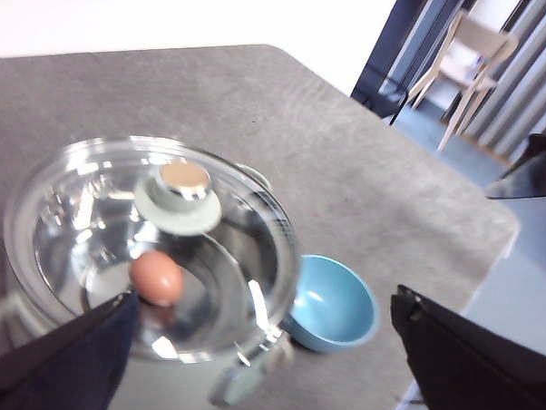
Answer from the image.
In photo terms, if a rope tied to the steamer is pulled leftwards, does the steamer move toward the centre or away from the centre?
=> away from the centre
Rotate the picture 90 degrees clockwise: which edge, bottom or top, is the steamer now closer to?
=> top
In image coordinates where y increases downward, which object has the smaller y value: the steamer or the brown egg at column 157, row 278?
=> the brown egg
